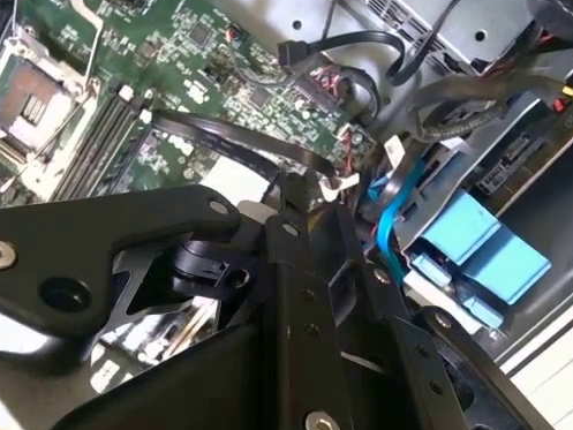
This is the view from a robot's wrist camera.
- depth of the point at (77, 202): 8.6 cm
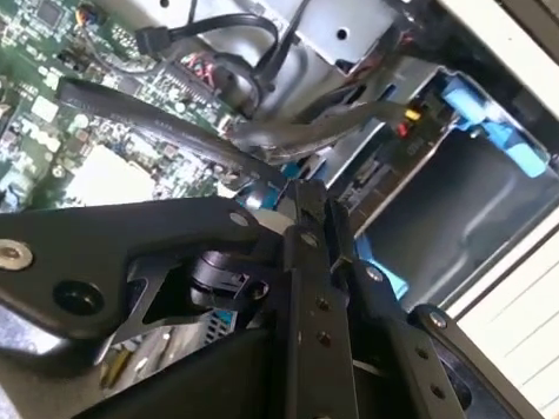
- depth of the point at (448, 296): 19.4 cm
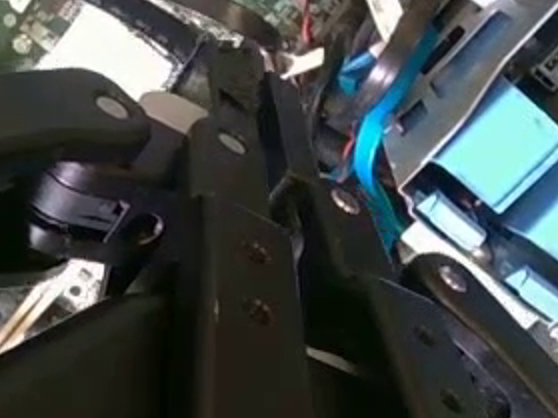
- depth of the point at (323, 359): 9.4 cm
